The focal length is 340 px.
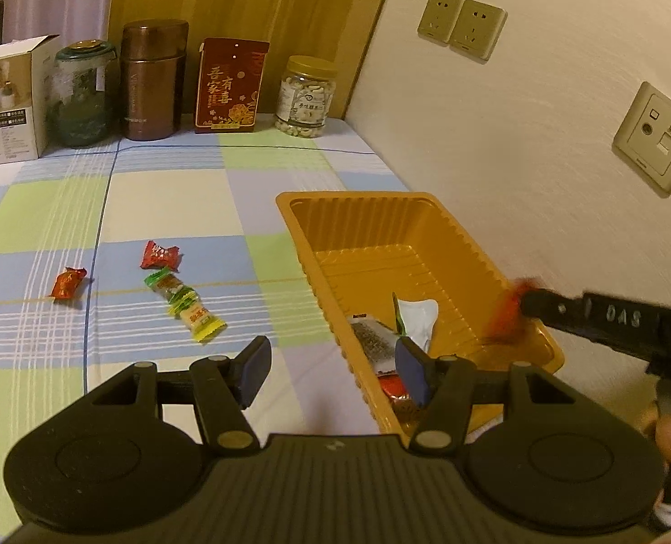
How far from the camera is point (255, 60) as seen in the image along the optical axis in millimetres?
447

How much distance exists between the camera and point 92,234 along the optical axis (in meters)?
0.31

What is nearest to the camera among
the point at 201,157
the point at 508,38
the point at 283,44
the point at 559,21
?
the point at 559,21

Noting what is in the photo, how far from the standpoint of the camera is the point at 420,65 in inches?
18.76

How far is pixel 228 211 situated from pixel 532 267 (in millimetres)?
376

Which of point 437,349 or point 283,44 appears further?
point 283,44

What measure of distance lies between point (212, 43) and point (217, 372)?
1.633 ft

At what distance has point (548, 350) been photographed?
27.9 centimetres

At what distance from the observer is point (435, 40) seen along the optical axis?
43.3 centimetres

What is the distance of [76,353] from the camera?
0.22m

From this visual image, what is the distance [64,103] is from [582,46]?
69.5cm

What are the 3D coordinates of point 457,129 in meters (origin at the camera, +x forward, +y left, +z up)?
(0.439, -0.177, 0.206)

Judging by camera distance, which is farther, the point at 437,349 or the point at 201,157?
the point at 201,157

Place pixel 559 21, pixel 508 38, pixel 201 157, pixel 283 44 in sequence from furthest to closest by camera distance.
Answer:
pixel 283 44
pixel 201 157
pixel 508 38
pixel 559 21

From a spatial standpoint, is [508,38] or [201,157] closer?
[508,38]

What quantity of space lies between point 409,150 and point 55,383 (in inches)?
22.62

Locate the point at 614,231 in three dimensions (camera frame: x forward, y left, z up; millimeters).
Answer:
(262, -290, 39)

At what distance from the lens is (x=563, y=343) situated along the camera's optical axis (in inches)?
12.89

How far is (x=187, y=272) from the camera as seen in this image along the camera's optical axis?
1.024ft

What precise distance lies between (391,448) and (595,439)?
4.5 centimetres

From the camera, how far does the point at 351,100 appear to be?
2.192 ft

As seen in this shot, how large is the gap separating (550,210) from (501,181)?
0.267 ft

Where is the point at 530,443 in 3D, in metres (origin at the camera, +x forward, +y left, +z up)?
(0.054, -0.039, -0.035)
